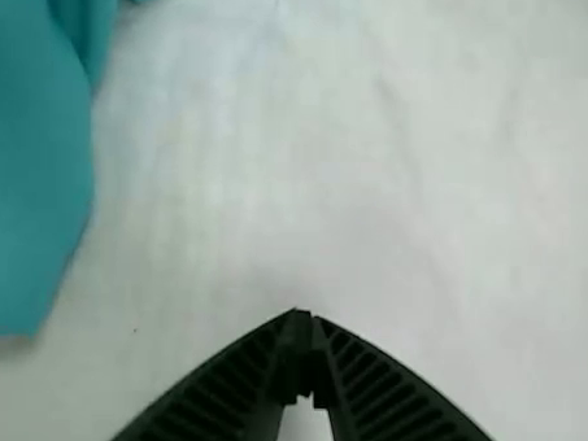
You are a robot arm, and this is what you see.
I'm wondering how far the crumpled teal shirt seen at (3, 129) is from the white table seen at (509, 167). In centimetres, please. Approximately 11.1 centimetres.
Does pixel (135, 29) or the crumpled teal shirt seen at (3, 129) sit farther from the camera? Pixel (135, 29).
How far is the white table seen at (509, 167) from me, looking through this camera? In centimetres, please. Approximately 13.4 centimetres.
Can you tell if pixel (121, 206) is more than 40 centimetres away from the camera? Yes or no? No.
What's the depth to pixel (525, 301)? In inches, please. Approximately 5.1 inches.
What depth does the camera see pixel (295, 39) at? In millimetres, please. Approximately 149 millimetres.
